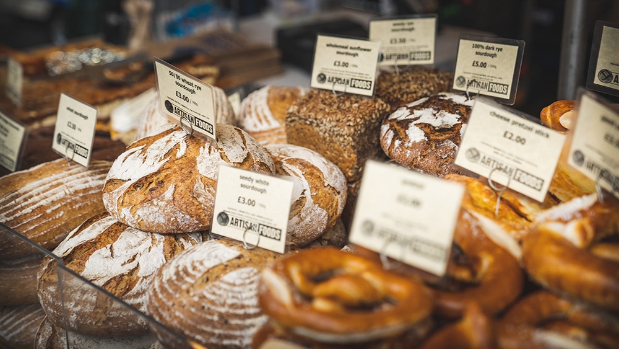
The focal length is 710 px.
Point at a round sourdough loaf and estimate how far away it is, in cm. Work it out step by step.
Pixel: (177, 178)
Endpoints: (105, 206), (261, 145)
Span in the image = √((261 − 105)² + (206 − 145)²) = 168 px
Actual span ≈ 21.1 cm
Depth = focal length × actual span ÷ span in the image = 710 × 21.1 ÷ 168 = 89.2 cm
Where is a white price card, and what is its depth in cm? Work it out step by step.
Pixel: (406, 216)
Endpoints: (361, 186), (450, 245)
Span in the image = √((450 − 361)² + (245 − 186)²) = 107 px
Actual span ≈ 9.6 cm
Depth = focal length × actual span ÷ span in the image = 710 × 9.6 ÷ 107 = 63.7 cm
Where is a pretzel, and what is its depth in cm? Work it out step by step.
Pixel: (341, 297)
Endpoints: (259, 287), (431, 309)
Span in the image = √((431 − 259)² + (309 − 287)²) = 173 px
Actual span ≈ 14.9 cm
Depth = focal length × actual span ÷ span in the image = 710 × 14.9 ÷ 173 = 61.2 cm
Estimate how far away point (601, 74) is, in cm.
90.9
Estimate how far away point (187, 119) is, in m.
0.92
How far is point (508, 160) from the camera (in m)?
0.75
